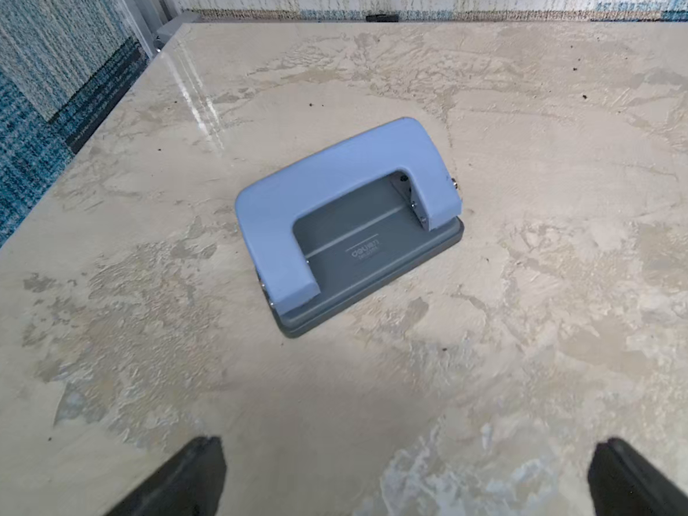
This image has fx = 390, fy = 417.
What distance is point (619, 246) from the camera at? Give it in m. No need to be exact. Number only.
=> 0.18
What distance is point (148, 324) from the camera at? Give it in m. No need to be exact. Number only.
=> 0.21
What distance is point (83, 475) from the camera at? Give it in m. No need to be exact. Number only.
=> 0.18
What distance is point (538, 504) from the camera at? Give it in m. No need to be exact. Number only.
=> 0.14
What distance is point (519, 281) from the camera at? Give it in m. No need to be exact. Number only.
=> 0.18
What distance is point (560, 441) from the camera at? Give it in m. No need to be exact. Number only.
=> 0.14
